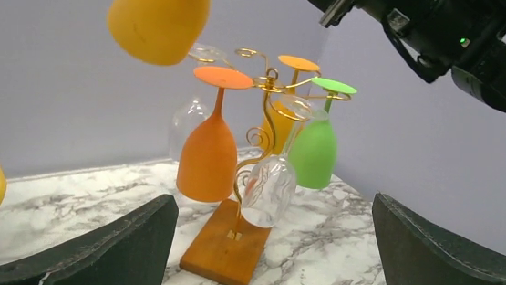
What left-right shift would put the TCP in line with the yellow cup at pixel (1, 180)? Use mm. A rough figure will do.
left 253
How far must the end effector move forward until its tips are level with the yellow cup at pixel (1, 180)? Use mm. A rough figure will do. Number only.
107
